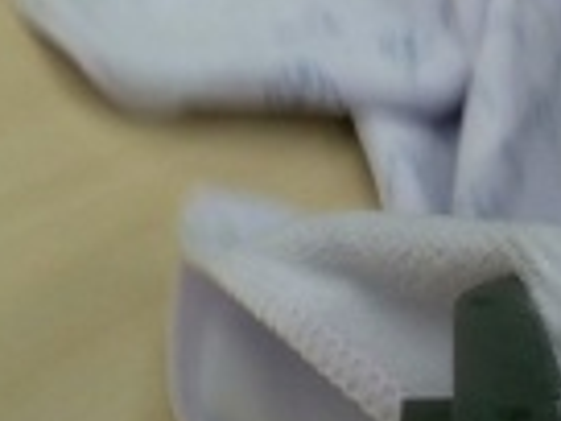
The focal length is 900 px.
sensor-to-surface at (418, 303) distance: 13.6 cm
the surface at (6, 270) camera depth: 26.3 cm
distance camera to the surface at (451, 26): 34.6 cm
